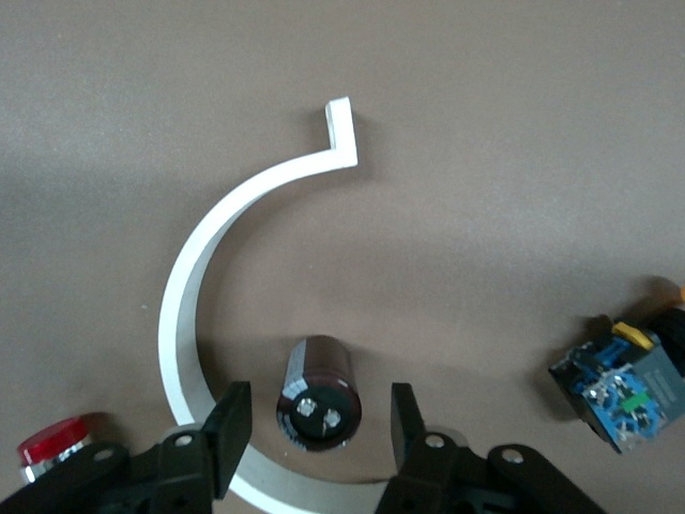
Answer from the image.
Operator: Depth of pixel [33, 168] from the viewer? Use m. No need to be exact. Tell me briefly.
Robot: Relative to the camera, pixel [33, 168] sits at a depth of 0.17 m.
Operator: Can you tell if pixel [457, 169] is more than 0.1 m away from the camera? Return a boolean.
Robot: True
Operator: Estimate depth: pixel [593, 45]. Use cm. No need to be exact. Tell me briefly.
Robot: Relative to the camera, pixel [593, 45] sits at a depth of 18 cm.
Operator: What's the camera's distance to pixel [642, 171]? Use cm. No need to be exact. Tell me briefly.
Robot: In this image, the depth of pixel [642, 171] is roughly 19 cm.
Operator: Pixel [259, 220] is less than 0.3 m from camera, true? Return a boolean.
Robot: True
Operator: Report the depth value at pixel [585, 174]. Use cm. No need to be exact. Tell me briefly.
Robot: The range from the camera to pixel [585, 174] is 18 cm.
